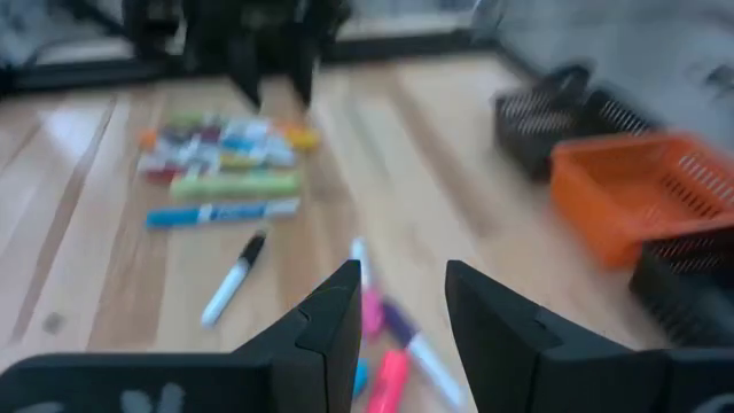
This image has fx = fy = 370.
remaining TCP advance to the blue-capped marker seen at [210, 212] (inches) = 8.7
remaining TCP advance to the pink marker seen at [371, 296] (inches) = 5.7
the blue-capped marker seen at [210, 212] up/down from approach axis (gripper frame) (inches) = 2.7 down
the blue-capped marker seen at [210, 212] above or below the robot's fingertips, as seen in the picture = above
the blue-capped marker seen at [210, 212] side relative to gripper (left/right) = left
